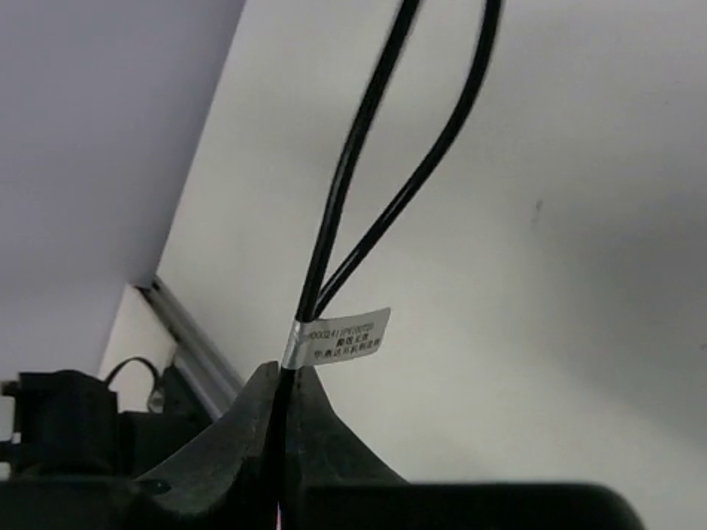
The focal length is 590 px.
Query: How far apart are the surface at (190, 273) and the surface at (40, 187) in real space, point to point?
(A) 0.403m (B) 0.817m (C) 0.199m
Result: C
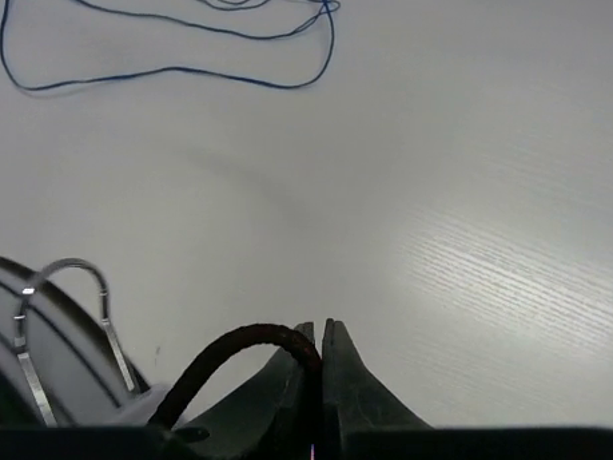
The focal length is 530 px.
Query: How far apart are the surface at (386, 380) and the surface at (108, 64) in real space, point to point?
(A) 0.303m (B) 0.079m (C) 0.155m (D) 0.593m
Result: A
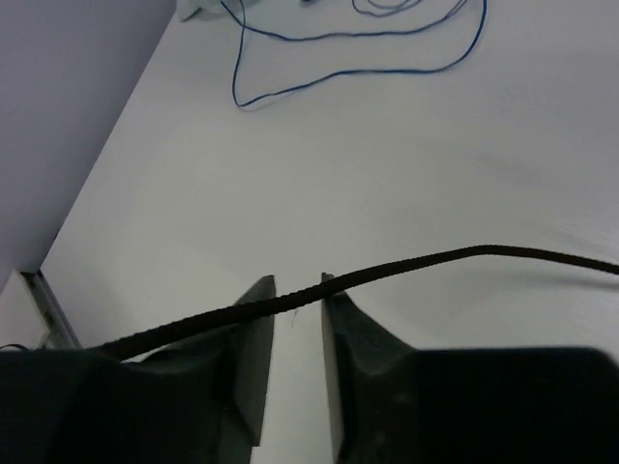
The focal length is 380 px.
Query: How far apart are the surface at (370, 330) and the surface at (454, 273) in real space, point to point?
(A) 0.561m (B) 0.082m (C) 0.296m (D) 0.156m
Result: D
